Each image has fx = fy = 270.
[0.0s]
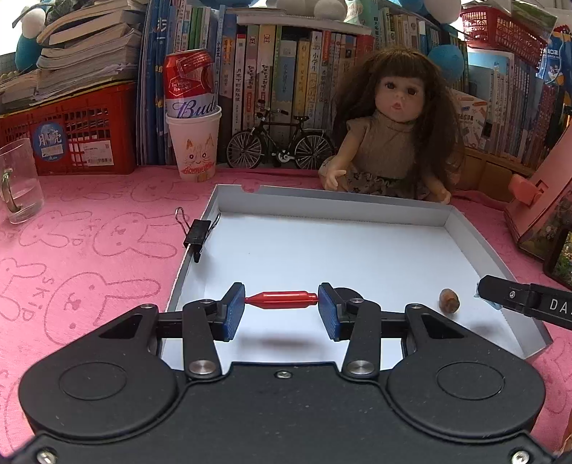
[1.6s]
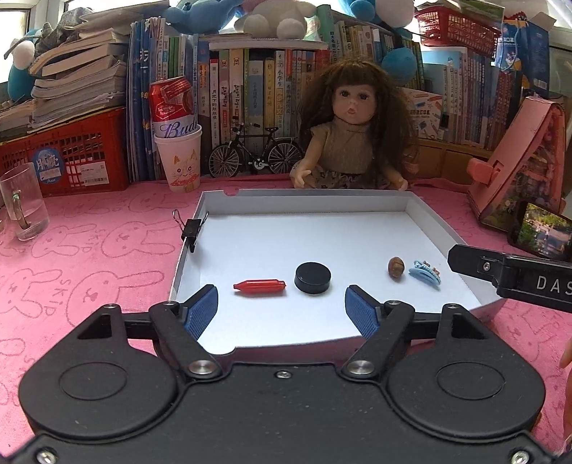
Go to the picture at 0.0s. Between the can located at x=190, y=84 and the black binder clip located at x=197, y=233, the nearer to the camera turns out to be the black binder clip.
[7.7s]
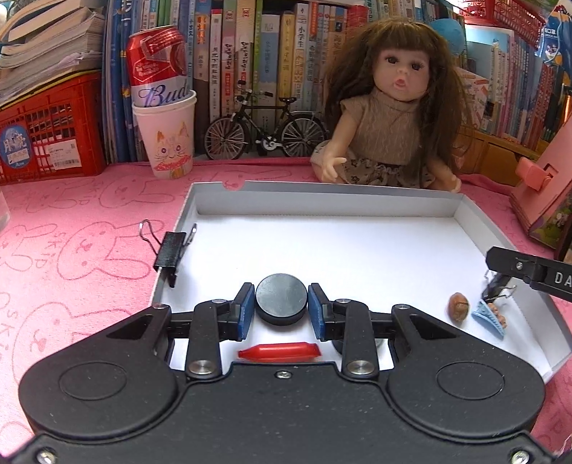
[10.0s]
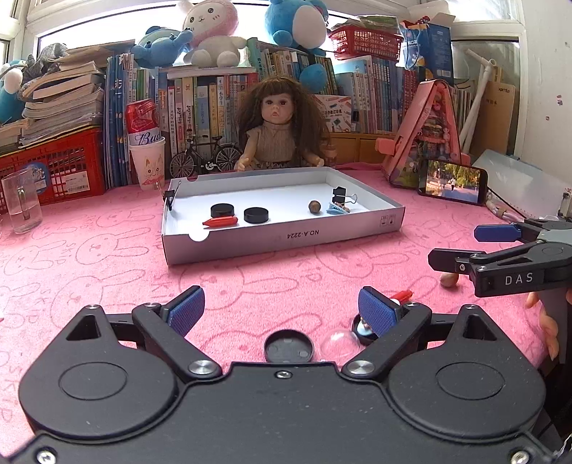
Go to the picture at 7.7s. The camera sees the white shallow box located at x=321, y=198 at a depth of 0.252 meters.
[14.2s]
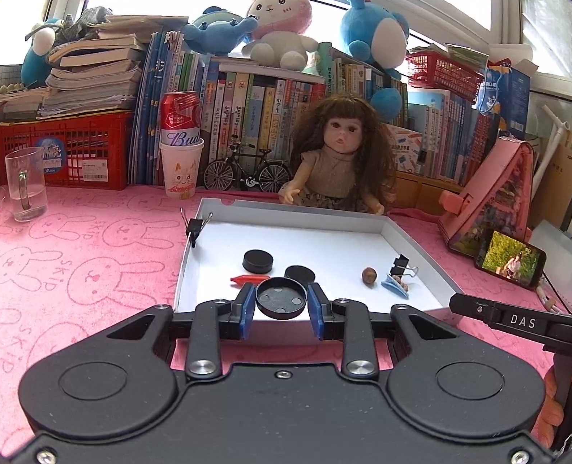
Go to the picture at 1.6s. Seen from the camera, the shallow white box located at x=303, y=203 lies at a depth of 0.360 meters.
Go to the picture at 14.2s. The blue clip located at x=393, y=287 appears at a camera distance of 0.305 meters.
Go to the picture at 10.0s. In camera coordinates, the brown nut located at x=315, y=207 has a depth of 0.392 meters.
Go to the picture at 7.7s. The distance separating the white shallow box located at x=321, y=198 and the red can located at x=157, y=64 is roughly 0.220 meters.
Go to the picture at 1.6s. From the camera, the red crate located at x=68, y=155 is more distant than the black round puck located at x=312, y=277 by 0.121 meters.
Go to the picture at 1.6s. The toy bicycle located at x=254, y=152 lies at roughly 0.470 meters from the camera.
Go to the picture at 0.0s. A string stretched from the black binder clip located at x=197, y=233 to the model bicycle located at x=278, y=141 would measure 0.256 meters.
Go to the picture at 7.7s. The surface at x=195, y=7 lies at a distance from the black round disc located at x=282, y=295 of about 0.359 meters.
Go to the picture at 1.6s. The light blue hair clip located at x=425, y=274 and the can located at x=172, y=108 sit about 0.387 meters from each other.
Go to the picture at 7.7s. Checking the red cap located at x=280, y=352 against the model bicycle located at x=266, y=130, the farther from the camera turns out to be the model bicycle.
